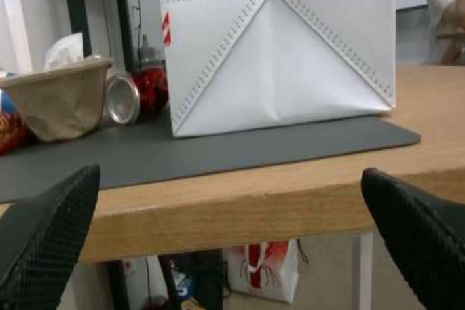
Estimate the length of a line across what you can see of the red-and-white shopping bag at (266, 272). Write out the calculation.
Actual size ≈ 30.1 cm
Endpoints: (228, 276), (297, 270)
Size in pixels = √((297 − 228)² + (276 − 270)²) = 69 px
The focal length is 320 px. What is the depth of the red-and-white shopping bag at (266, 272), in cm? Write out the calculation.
Depth = focal length × actual size ÷ size in pixels = 320 × 30.1 ÷ 69 = 139.6 cm
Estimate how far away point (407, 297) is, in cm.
125.7
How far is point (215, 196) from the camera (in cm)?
16.5
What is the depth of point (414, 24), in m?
2.689
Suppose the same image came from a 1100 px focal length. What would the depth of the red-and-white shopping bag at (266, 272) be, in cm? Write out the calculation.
Depth = focal length × actual size ÷ size in pixels = 1100 × 30.1 ÷ 69 = 479.9 cm
